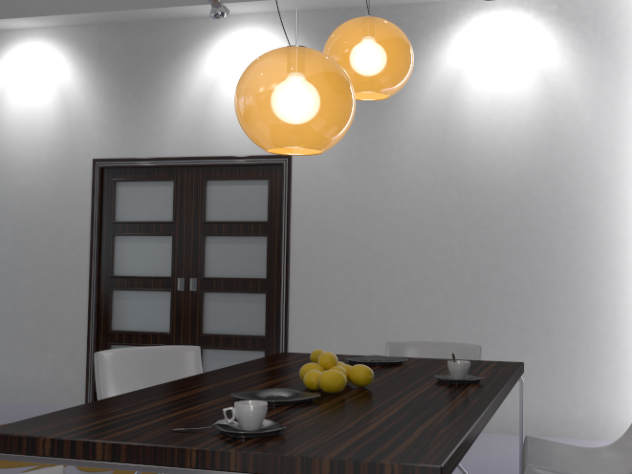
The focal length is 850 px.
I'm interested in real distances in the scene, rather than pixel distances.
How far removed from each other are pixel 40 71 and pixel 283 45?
221 centimetres

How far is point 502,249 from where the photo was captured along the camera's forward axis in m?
6.10

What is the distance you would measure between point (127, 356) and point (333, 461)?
2302 mm

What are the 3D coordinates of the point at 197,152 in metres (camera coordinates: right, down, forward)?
(-0.95, -0.68, 6.91)

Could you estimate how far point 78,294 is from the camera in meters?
7.21

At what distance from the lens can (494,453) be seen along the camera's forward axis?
5428 mm

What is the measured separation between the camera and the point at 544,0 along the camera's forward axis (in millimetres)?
6073

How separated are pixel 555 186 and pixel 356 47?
129 inches

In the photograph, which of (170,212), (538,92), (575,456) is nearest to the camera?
(575,456)

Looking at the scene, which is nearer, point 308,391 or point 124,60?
point 308,391

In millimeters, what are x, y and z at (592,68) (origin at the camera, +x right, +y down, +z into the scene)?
(1980, -1211, 5946)

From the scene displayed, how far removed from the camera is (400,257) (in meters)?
6.35

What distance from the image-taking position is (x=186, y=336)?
690 cm

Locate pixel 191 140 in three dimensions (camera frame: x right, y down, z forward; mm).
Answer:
(-1001, -778, 6932)

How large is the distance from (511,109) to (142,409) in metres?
4.40

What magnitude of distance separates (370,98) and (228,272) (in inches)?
144

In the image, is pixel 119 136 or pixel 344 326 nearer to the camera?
pixel 344 326

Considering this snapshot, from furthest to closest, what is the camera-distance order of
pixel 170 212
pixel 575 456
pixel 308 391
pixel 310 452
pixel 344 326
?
pixel 170 212 → pixel 344 326 → pixel 575 456 → pixel 308 391 → pixel 310 452

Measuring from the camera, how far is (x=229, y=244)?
22.4 ft

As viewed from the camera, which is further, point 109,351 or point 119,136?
point 119,136

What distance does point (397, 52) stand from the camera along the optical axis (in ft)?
10.4

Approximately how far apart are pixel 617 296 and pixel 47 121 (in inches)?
191

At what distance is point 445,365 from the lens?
3.52 m
